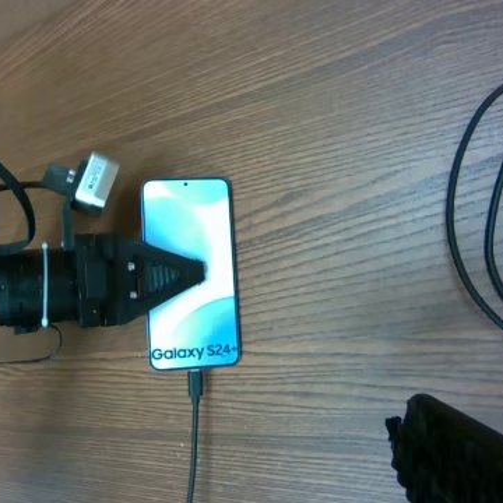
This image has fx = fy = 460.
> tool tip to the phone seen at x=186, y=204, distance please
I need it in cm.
About 30.8 centimeters.
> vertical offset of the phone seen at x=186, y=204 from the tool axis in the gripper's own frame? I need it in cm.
5.7 centimeters down.
